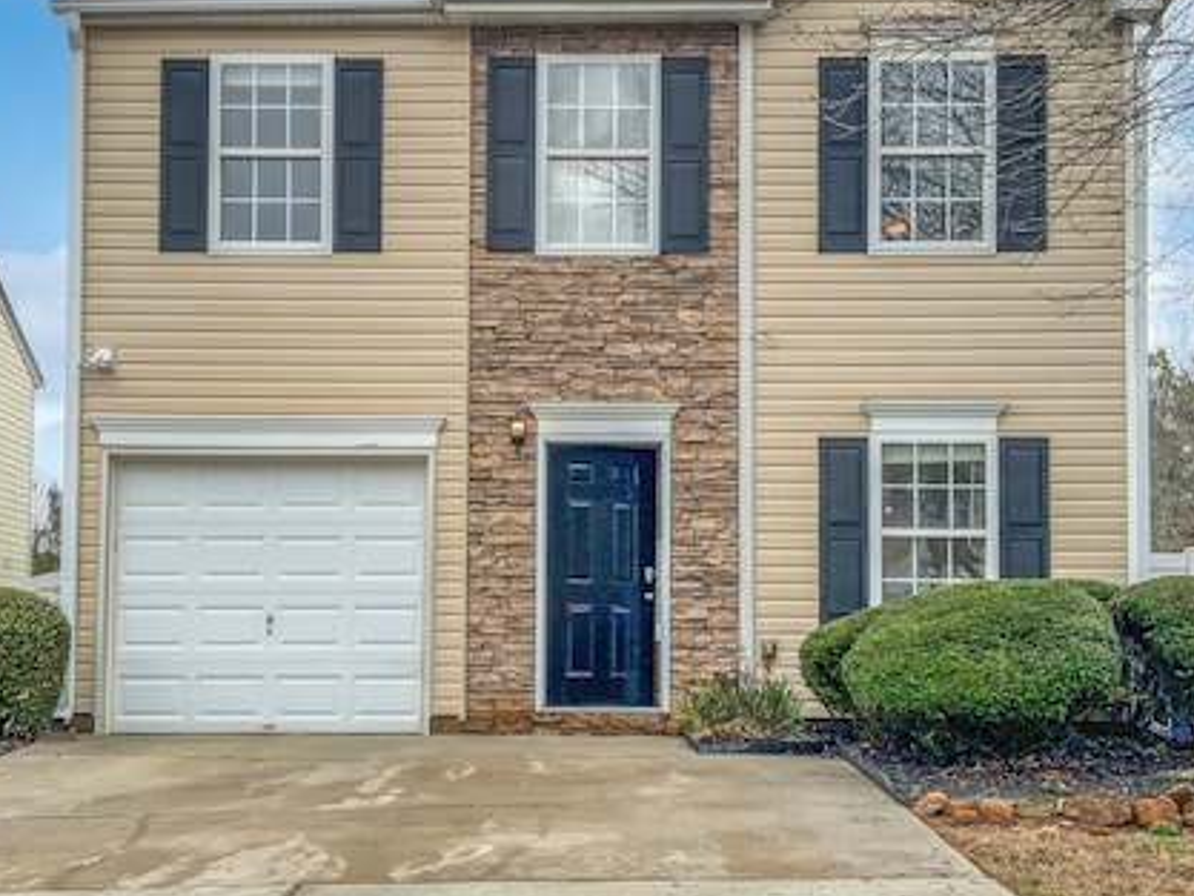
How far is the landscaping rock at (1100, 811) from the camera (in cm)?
688.7
